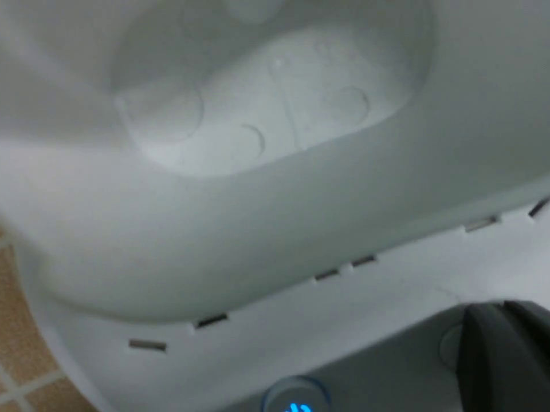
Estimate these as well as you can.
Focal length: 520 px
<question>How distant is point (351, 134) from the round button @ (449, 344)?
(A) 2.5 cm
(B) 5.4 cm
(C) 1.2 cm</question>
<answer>B</answer>
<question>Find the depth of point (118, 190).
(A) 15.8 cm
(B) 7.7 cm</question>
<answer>B</answer>
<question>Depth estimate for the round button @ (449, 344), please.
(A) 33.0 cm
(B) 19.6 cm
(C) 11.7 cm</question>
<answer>C</answer>
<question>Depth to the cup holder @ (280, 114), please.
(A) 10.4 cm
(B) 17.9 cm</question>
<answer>A</answer>
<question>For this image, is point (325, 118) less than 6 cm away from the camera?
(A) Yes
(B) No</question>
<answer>B</answer>
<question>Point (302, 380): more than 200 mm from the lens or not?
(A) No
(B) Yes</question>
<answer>A</answer>
